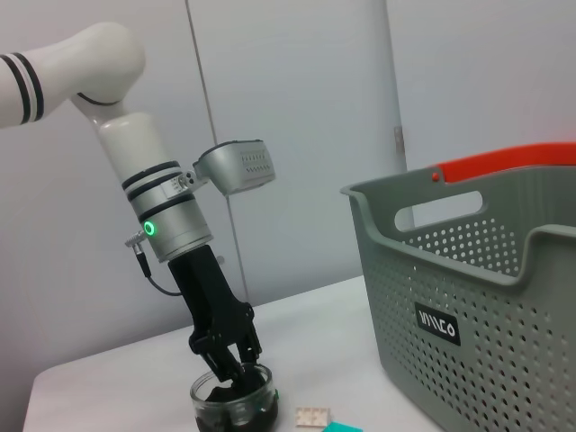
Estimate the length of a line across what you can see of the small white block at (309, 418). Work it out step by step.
Actual size ≈ 3.2 cm
Edge pixels: (296, 418), (328, 418)
Size in pixels = 328 - 296 = 32 px
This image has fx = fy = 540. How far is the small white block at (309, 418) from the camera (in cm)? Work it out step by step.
Distance from the camera = focal length · actual size / size in pixels = 540 · 3.2 / 32 = 54.0 cm
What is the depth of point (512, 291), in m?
0.325
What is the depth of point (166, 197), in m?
0.506
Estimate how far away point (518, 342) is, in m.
0.336
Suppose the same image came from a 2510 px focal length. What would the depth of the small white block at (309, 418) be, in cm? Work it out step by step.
Distance from the camera = focal length · actual size / size in pixels = 2510 · 3.2 / 32 = 251.0 cm
